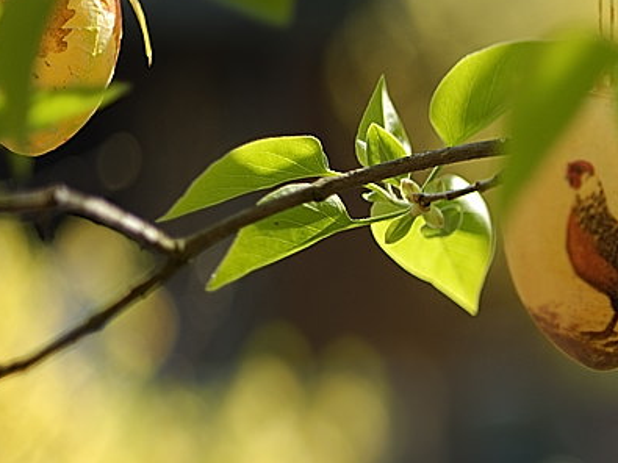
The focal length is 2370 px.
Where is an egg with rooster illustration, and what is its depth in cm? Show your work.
Pixel: (600, 244)
Endpoints: (587, 100), (615, 366)
Size in the image = sqrt((615 - 587)^2 + (366 - 100)^2) = 267 px
Physical size ≈ 5.2 cm
Depth = focal length * physical size / size in the image = 2370 * 5.2 / 267 = 46.2 cm
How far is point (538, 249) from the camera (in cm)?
45.8
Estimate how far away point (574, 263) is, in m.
0.458
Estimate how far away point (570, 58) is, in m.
0.337
